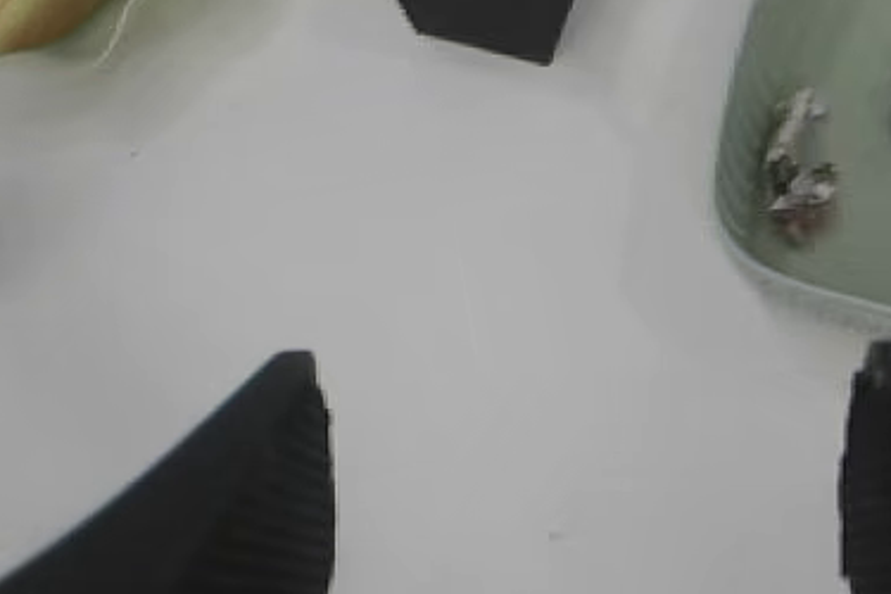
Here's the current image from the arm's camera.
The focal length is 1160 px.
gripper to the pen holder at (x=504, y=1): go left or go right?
left
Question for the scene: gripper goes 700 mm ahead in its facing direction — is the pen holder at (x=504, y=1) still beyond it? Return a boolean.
false
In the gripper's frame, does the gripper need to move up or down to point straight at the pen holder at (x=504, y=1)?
down
